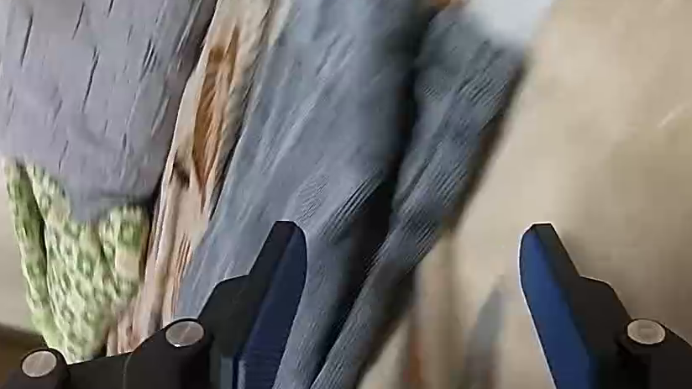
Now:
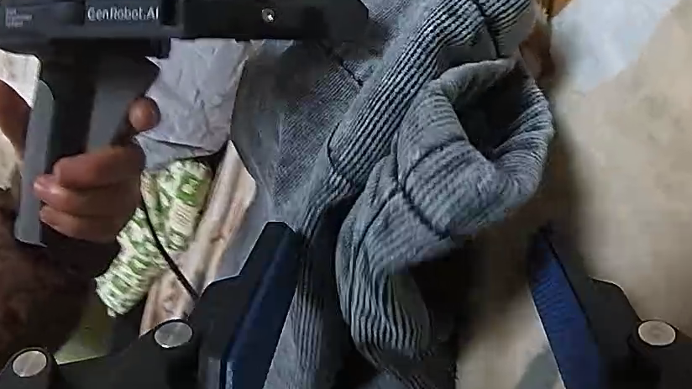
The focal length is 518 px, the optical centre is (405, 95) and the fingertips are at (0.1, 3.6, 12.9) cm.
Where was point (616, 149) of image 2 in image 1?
[518, 130]
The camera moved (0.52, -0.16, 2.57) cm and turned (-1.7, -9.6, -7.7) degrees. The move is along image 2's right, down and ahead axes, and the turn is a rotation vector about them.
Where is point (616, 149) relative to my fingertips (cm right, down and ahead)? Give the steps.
Match in image 1: (518, 130)
Lens distortion: too large to triangulate
Depth ~ 11.5 cm
Right of the camera ~ 5.0 cm
Down from the camera ~ 1.3 cm
From the fingertips = (right, down, depth) - fingertips = (5.0, 1.3, 11.5) - (0.1, 3.6, 12.9) = (4.9, -2.3, -1.4) cm
If I closed now, would that point be between the fingertips? no
